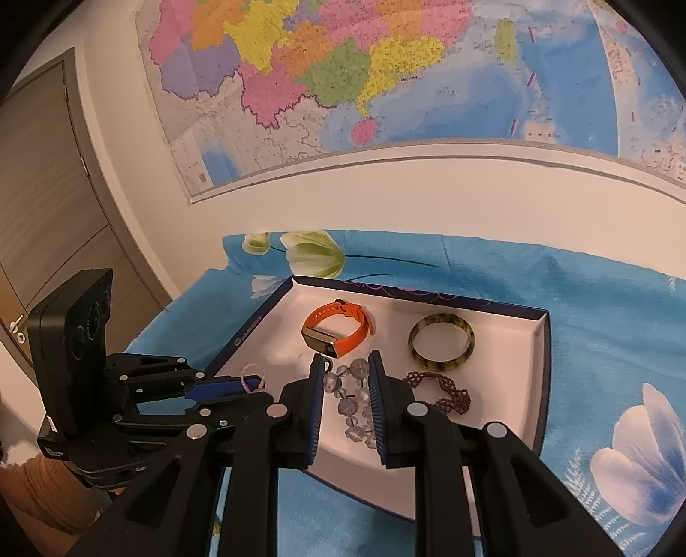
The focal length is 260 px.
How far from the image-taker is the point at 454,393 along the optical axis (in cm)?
18.4

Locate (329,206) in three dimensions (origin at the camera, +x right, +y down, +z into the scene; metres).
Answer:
(-0.021, -0.125, 0.351)

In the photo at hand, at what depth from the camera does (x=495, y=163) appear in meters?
0.202

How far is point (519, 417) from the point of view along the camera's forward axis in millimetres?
151

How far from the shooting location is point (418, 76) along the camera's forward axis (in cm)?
17.8

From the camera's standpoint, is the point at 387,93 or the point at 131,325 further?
the point at 131,325

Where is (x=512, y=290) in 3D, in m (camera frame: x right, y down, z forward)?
(0.183, -0.007, 0.244)

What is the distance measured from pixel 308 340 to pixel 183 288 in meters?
1.119

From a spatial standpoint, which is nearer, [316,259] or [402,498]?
[402,498]

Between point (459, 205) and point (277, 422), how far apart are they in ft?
0.889

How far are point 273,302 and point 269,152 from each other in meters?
0.222

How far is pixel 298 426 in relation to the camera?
2.92 inches

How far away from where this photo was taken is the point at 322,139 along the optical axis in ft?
0.928

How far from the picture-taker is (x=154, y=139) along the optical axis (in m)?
0.455

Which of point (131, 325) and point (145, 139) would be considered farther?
point (131, 325)

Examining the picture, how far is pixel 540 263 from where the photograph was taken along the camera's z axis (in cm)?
22.0

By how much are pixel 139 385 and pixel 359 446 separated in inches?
6.74
